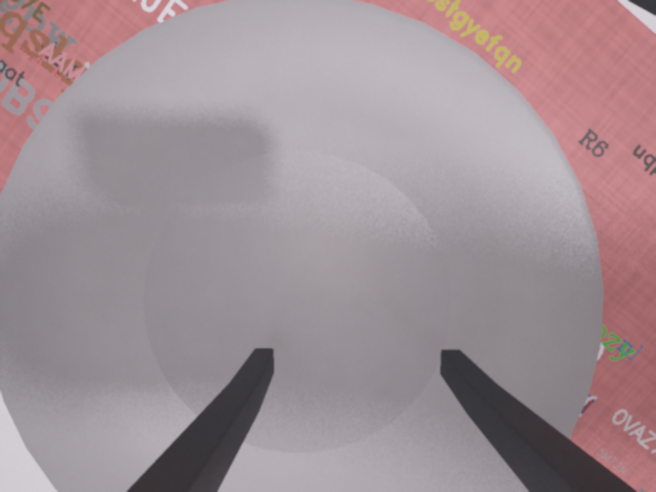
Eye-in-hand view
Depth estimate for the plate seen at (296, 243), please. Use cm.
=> ~14.6 centimeters
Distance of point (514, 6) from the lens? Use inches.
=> ~5.5 inches
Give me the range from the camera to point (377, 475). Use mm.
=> ~150 millimeters
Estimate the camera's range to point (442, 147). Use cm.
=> ~13.4 centimeters
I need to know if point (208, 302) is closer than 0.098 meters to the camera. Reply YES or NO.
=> NO
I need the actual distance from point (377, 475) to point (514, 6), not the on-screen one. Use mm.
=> ~220 millimeters
